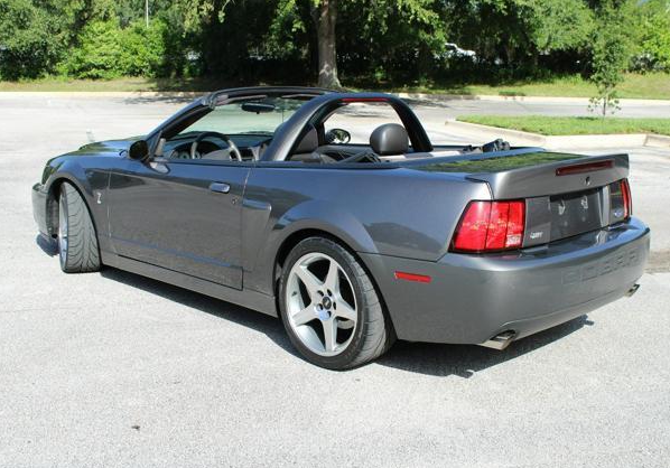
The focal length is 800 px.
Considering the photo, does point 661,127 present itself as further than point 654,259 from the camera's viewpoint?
Yes

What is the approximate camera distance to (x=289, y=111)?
5033 millimetres

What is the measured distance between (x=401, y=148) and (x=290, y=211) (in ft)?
3.26

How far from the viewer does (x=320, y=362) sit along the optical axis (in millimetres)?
4241

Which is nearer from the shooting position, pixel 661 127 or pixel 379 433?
pixel 379 433

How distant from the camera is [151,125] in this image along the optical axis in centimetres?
1960

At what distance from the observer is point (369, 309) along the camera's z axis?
13.0ft

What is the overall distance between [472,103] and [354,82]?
891cm

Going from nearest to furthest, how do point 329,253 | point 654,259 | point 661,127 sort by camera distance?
point 329,253 → point 654,259 → point 661,127

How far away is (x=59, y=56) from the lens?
3769cm

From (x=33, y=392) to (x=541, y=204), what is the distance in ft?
8.75

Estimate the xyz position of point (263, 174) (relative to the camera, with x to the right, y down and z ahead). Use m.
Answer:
(-0.40, -0.34, 4.50)

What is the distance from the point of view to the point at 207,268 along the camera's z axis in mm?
4796

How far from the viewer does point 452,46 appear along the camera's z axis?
1634 inches

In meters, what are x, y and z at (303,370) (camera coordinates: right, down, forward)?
(-0.17, 0.72, 4.26)

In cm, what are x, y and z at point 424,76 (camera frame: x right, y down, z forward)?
(443, -784, 3977)

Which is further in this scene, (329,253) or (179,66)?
(179,66)

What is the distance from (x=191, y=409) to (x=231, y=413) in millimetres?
200

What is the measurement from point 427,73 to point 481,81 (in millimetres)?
3156

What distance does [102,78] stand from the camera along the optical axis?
3766 centimetres

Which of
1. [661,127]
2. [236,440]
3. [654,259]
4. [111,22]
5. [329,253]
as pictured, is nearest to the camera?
[236,440]

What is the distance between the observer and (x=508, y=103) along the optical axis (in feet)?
106

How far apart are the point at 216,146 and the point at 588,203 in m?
2.44
